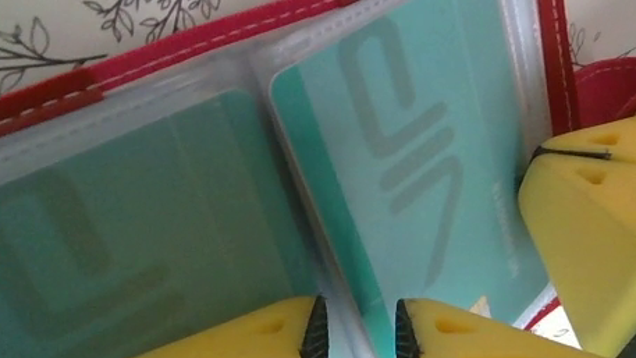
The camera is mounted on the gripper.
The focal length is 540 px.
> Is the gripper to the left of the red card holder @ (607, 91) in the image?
Yes
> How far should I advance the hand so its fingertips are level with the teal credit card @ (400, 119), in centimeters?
2.0 cm or so.
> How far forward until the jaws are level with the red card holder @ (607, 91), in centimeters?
The red card holder @ (607, 91) is 6.1 cm ahead.
